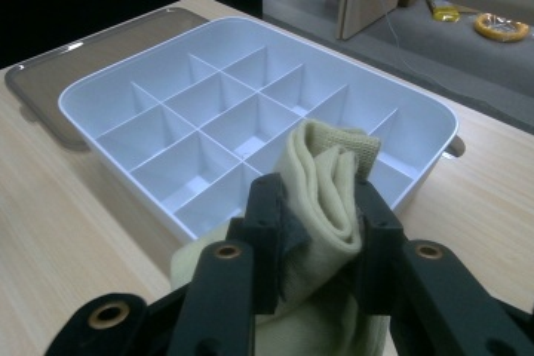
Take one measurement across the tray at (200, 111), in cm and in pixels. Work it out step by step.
Physical span: about 29.5 cm
Edges: (92, 146), (428, 96)
Apparent span = sqrt((428 - 92)^2 + (146 - 96)^2) = 340 px
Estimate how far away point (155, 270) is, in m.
0.28
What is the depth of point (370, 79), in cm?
32.6
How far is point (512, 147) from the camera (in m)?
0.37
